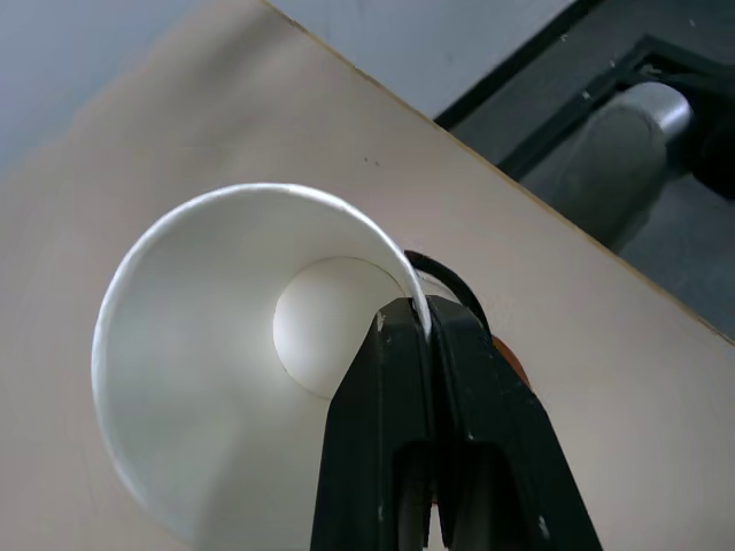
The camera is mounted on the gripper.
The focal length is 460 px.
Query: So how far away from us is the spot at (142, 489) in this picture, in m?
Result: 0.081 m
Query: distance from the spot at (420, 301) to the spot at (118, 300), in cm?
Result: 5.8 cm
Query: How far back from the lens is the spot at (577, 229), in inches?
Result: 11.2 in
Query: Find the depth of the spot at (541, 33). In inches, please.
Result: 44.7 in
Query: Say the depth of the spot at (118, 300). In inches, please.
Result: 3.4 in
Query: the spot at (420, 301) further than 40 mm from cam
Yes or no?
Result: Yes
